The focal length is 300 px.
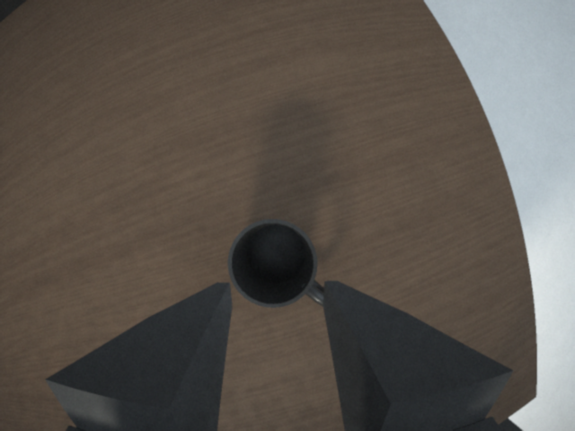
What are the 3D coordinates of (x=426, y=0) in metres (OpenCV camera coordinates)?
(0.750, -1.163, 1.185)

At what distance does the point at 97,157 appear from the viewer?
31.9 cm

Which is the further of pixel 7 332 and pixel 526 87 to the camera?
pixel 526 87

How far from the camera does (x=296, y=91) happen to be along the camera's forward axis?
32.4 cm

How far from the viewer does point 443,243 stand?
317 mm

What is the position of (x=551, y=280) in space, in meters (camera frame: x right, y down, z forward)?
(1.416, 0.350, 1.121)

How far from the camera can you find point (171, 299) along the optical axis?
12.29 inches

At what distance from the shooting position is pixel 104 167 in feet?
1.045

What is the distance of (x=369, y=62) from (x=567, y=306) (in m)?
1.856

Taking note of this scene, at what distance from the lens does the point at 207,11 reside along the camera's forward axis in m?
0.329

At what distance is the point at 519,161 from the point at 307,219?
1.435 metres

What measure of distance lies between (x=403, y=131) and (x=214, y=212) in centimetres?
23.7

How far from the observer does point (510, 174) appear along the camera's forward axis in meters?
1.144

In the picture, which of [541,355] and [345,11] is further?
[541,355]

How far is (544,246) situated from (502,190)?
1.343 metres

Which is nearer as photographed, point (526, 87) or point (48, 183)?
point (48, 183)

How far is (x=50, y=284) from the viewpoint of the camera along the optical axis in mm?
311
